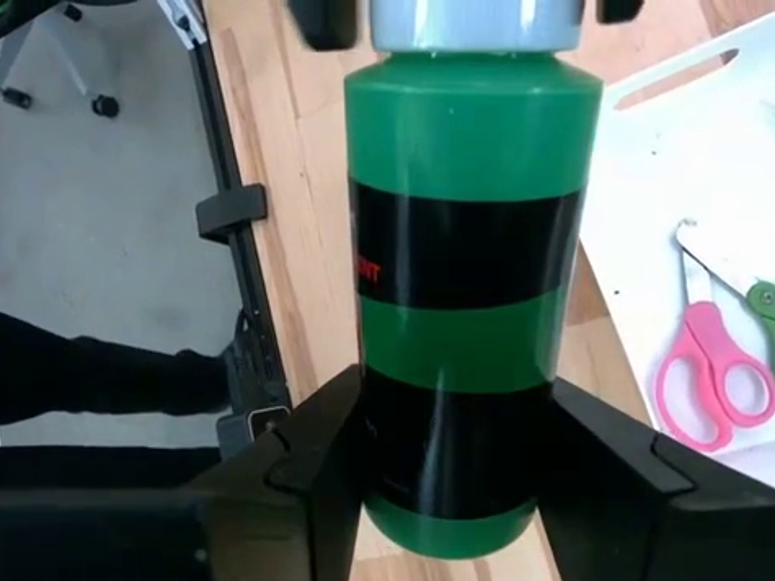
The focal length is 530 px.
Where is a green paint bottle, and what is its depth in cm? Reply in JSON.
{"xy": [470, 245], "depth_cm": 6.5}
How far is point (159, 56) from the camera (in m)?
1.542
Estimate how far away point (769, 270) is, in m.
0.283
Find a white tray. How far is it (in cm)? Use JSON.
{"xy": [764, 245], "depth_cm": 28.5}
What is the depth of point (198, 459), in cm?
93.0
